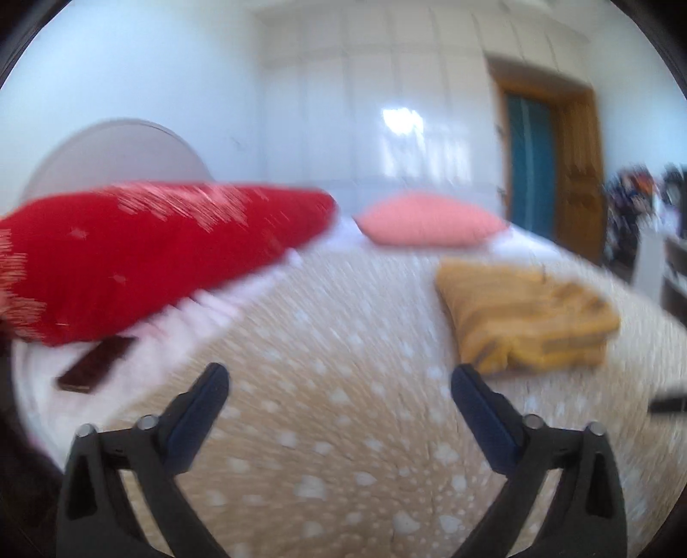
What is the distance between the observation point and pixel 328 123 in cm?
193.8

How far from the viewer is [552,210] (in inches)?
93.12

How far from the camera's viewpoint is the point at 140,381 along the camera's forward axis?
21.3cm

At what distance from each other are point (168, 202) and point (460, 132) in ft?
7.255

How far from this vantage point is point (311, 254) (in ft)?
2.048

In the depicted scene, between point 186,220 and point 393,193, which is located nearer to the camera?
point 186,220

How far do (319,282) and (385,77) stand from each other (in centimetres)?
219.7

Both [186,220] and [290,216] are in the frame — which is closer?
[186,220]

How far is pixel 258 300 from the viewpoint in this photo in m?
0.397

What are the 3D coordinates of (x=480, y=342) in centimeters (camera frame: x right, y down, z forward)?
(11.7, 4.5, 19.7)

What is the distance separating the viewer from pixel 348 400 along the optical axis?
205mm

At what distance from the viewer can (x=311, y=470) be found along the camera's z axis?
0.456 ft

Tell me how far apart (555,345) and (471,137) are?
2220 mm

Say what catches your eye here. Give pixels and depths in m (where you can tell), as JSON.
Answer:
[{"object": "rounded pale headboard", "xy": [115, 150]}, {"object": "wooden door", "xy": [577, 171]}, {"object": "long red pillow", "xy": [141, 257], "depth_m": 0.322}]

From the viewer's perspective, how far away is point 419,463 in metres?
0.139

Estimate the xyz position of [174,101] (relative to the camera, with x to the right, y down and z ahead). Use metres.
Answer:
(-0.998, -1.132, 1.054)

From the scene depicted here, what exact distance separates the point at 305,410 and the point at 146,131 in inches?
59.16

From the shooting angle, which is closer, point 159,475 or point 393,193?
point 159,475
